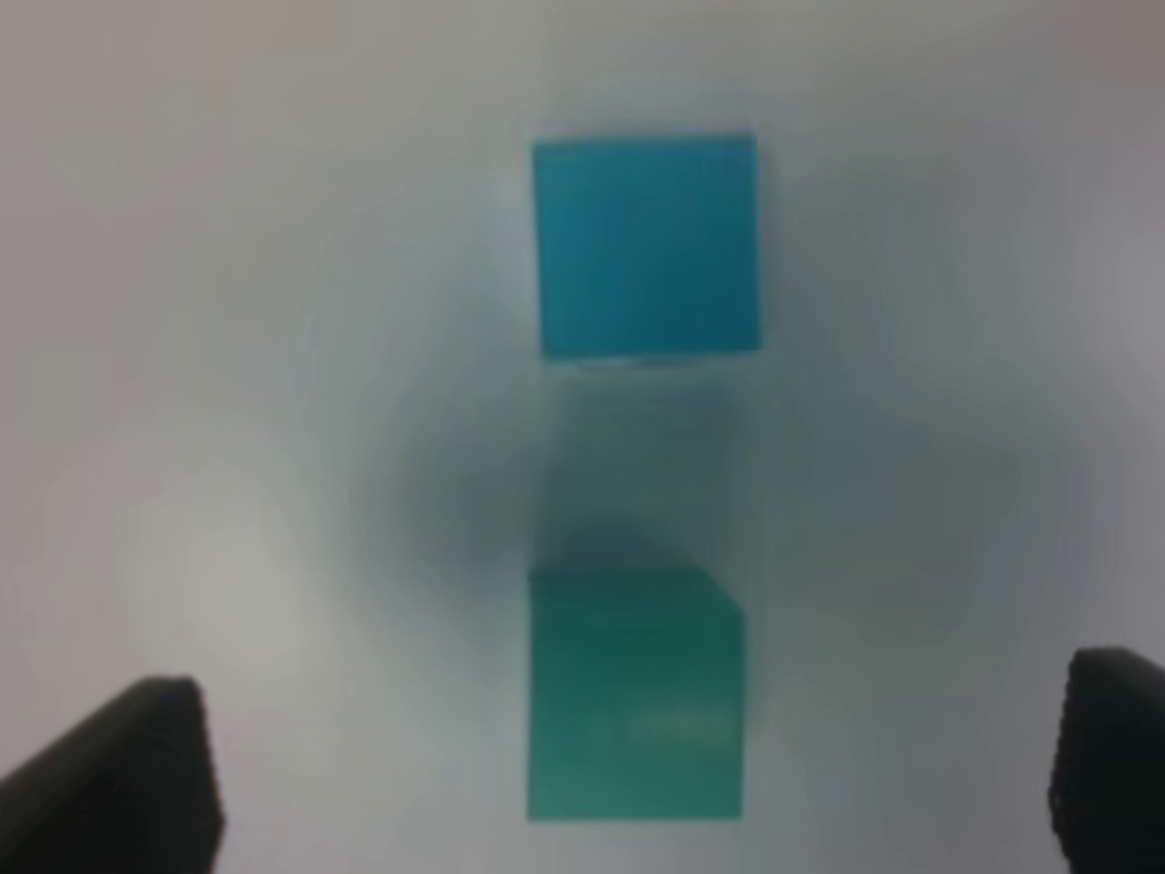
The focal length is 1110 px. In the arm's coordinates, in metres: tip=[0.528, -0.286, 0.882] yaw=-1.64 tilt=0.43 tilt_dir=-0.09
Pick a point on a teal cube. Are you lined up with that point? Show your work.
Teal cube: pixel (634, 691)
Where the gripper would land: (582, 623)
Gap right in the picture ≈ 0.009 m
Gap up in the picture ≈ -0.011 m
Picture right, in the arm's axes = (cos(yaw), sin(yaw)) = (cos(-1.64), sin(-1.64)) = (-0.069, -0.998)
Picture up, in the arm's axes = (-sin(yaw), cos(yaw)) = (0.998, -0.069)
Move = gap right × picture right + gap up × picture up = 0.009 × (-0.069, -0.998) + (-0.011) × (0.998, -0.069) = (-0.012, -0.008) m
Goal = tip + move = (0.528, -0.286) + (-0.012, -0.008) = (0.516, -0.294) m
Distance to move = √((-0.012)² + (-0.008)²) = 0.014 m
Lined up (within 0.02 m)? 0.014 < 0.02, so yes
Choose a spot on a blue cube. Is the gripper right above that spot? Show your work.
Blue cube: pixel (647, 246)
Where the gripper would land: (582, 623)
Gap right in the picture ≈ 0.011 m
Gap up in the picture ≈ 0.064 m
Picture right, in the arm's axes = (cos(yaw), sin(yaw)) = (cos(-1.64), sin(-1.64)) = (-0.069, -0.998)
Picture up, in the arm's axes = (-sin(yaw), cos(yaw)) = (0.998, -0.069)
Move = gap right × picture right + gap up × picture up = 0.011 × (-0.069, -0.998) + 0.064 × (0.998, -0.069) = (0.063, -0.015) m
Goal = tip + move = (0.528, -0.286) + (0.063, -0.015) = (0.591, -0.301) m
Distance to move = √(0.063² + (-0.015)²) = 0.065 m
Lined up (within 0.02 m)? 0.065 ≥ 0.02, so no
